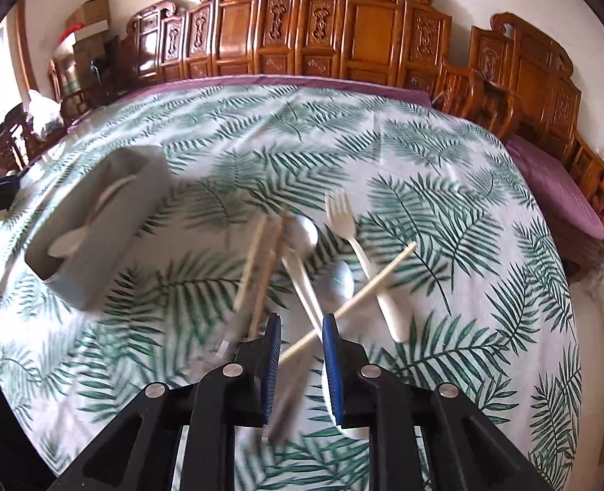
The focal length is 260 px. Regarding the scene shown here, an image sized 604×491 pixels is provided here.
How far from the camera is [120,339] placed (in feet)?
0.550

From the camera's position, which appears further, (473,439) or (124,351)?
(124,351)

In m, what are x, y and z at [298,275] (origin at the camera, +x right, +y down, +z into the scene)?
(-0.003, 0.024, 0.203)

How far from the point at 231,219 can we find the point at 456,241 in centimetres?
23.9

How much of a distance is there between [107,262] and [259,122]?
12.98 inches

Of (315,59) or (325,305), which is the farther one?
(315,59)

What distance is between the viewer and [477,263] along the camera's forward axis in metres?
0.219

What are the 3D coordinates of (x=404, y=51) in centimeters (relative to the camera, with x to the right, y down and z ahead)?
(45.8, -88.2, 83.5)

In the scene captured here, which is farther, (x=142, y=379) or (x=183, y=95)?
(x=183, y=95)

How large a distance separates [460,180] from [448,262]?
170 mm

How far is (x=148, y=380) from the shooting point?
14.9 cm

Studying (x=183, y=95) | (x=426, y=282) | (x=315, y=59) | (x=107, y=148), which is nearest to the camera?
(x=426, y=282)

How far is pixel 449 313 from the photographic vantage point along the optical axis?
0.612 feet

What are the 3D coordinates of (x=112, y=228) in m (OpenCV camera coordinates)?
(-0.189, -0.020, 0.205)

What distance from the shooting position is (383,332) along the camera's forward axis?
0.179m

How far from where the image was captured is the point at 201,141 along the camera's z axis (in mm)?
371

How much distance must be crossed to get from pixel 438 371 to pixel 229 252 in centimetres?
20.4

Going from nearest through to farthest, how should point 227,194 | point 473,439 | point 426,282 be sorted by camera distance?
1. point 473,439
2. point 426,282
3. point 227,194

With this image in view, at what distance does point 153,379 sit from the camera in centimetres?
15.0

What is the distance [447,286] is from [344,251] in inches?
4.01

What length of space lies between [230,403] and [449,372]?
17.1 centimetres

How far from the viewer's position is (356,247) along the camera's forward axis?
0.222 meters

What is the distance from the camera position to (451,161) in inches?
13.51
